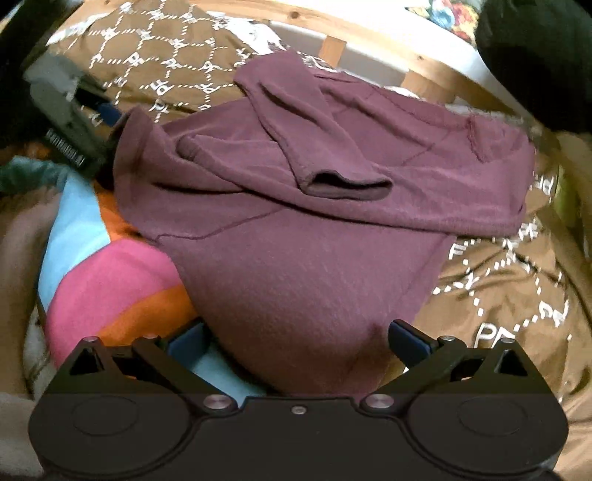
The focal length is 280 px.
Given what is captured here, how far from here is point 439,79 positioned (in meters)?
0.451

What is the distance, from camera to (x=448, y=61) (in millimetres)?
457

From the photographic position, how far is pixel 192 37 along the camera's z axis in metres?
0.378

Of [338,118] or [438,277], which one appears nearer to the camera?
[438,277]

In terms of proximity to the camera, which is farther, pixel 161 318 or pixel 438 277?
pixel 438 277

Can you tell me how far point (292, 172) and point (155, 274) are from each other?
6.13 inches

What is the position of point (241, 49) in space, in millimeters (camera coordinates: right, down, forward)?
(-115, -411, 428)

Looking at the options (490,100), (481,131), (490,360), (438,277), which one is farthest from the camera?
(490,100)

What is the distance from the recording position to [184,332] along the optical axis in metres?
0.108

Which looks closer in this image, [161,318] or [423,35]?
[161,318]

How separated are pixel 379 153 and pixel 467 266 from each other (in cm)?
18.2

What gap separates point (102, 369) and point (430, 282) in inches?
9.28

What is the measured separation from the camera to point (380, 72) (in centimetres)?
50.7

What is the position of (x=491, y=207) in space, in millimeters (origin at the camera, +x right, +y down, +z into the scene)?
(226, -58, 262)

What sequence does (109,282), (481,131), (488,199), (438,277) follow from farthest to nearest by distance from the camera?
1. (481,131)
2. (488,199)
3. (438,277)
4. (109,282)

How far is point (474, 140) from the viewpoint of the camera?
33.0 centimetres

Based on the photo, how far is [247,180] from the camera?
0.224m

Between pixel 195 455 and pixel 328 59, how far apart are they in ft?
2.196

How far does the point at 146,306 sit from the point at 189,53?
478 mm

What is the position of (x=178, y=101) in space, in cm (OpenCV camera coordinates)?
(-16.7, -21.6, 31.5)

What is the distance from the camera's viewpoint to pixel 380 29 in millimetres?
463

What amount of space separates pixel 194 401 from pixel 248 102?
0.383 m

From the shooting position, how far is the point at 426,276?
0.225m
